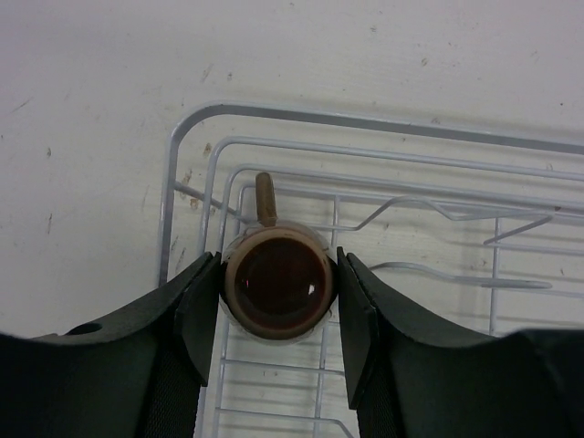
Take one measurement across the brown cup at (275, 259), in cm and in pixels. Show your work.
Physical size ≈ 3.9 cm
Opposite edges: (236, 246), (332, 279)
Size in the image = √((332 − 236)² + (279 − 246)²) = 102 px
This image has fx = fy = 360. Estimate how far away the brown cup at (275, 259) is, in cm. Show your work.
Depth = focal length × physical size ÷ size in the image = 360 × 3.9 ÷ 102 = 13.8 cm
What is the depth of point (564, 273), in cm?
25.6
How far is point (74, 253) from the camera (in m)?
0.237
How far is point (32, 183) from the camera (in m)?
0.238
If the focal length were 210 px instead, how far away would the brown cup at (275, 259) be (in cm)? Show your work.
Depth = focal length × physical size ÷ size in the image = 210 × 3.9 ÷ 102 = 8.0 cm
